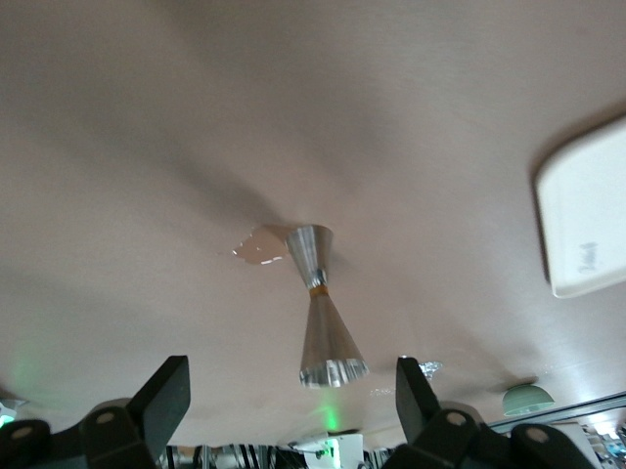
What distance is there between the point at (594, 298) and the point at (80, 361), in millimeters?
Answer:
around 702 millimeters
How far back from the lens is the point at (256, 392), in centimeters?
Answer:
around 66.6 centimeters
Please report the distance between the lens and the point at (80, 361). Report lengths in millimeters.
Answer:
around 449 millimeters
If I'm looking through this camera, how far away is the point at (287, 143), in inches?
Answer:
around 9.3 inches
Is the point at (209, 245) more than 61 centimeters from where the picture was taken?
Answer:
no
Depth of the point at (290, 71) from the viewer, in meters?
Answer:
around 0.199 meters
